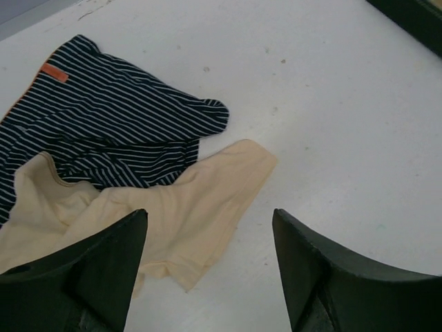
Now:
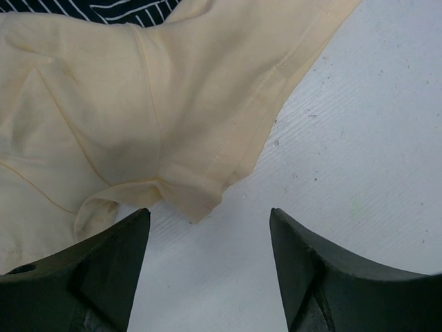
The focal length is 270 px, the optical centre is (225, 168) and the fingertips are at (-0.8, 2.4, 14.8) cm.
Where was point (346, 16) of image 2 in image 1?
[268, 172]
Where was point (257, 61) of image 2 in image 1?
[220, 198]
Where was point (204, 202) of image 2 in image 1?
[193, 276]
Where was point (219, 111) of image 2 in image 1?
[201, 224]
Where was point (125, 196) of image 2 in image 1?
[149, 270]
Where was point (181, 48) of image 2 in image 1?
[181, 196]
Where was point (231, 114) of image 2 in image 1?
[207, 225]
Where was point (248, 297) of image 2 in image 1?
out of view
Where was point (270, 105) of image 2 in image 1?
[231, 219]
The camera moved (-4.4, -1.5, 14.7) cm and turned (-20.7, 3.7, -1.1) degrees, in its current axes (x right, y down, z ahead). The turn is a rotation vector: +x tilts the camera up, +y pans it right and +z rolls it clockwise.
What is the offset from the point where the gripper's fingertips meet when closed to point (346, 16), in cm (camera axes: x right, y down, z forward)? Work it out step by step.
Same point in image 1: (268, 172)
Lens distortion: small
Corrected for the turn = (268, 172) rotated by (20.7, -3.7, 1.1) degrees = (253, 72)
Parallax in x = 253 − 346 = -93 px
Pixels from centre = 253 − 225 = 28 px
Depth = (focal length × move right − pixels from centre × move ahead) / parallax = (270 × (-4.4) − 28 × 14.7) / (-93) = (-1188 − 411.6) / (-93) = -1599.6 / (-93) = 17.2 cm
Right of the camera = (x − centre x) × depth / focal length = (346 − 225) × 17.2 / 270 = 7.7 cm
Down from the camera = (y − centre y) × depth / focal length = (16 − 168) × 17.2 / 270 = -9.7 cm
Offset = (right, down, depth) − fingertips = (7.7, -9.7, 17.2) − (-0.8, 2.4, 14.8) = (8.5, -12.1, 2.4) cm
Would closing now pinch that exact spot? no
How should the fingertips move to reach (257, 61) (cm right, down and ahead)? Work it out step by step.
Same point in image 1: (220, 198)
Lens distortion: small
Corrected for the turn = (220, 198) rotated by (20.7, -3.7, 1.1) degrees = (202, 99)
Parallax in x = 202 − 257 = -55 px
Pixels from centre = 202 − 225 = -23 px
Depth = (focal length × move right − pixels from centre × move ahead) / parallax = (270 × (-4.4) − (-23) × 14.7) / (-55) = (-1188 − (-338.1)) / (-55) = -849.9 / (-55) = 15.5 cm
Right of the camera = (x − centre x) × depth / focal length = (257 − 225) × 15.5 / 270 = 1.8 cm
Down from the camera = (y − centre y) × depth / focal length = (61 − 168) × 15.5 / 270 = -6.1 cm
Offset = (right, down, depth) − fingertips = (1.8, -6.1, 15.5) − (-0.8, 2.4, 14.8) = (2.6, -8.5, 0.7) cm
Would closing now pinch that exact spot? no
